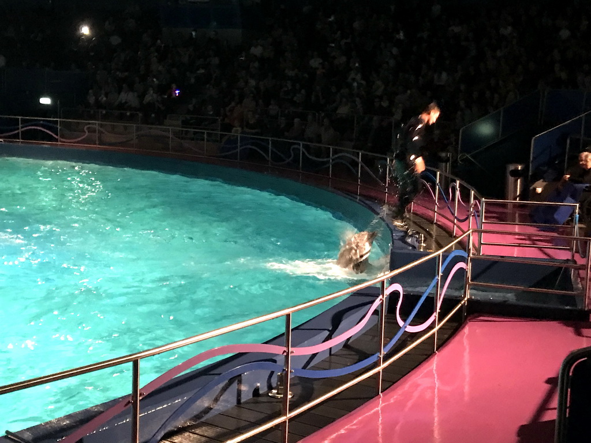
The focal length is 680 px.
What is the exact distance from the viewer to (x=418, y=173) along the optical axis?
867 cm

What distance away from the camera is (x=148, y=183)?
1546cm

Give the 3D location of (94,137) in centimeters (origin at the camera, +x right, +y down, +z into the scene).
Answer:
(-565, -236, 1911)

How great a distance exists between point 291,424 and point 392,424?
64cm

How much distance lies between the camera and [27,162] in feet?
57.6

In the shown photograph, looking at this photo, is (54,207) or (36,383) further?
(54,207)

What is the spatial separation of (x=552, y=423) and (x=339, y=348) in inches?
72.7

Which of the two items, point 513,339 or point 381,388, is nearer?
point 381,388

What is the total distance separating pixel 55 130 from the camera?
19.5 metres

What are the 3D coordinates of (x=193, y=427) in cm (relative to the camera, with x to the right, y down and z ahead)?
(-63, 127, 419)

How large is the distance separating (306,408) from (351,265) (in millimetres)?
5073

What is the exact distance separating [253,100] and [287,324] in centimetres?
1495

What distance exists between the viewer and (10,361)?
251 inches

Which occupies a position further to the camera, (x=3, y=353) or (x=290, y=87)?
(x=290, y=87)

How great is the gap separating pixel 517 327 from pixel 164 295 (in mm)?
4156

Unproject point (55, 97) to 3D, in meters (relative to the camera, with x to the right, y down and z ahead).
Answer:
(-8.00, -4.12, 22.59)

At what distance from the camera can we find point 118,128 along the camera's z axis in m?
19.0

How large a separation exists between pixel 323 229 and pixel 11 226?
5235mm

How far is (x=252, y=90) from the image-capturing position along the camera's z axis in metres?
18.5

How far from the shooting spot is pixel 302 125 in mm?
16406

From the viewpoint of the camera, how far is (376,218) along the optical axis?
1051 cm

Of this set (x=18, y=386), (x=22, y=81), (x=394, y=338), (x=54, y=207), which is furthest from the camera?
(x=22, y=81)

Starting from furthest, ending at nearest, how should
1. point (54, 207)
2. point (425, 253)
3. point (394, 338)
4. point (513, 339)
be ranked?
point (54, 207) → point (425, 253) → point (513, 339) → point (394, 338)
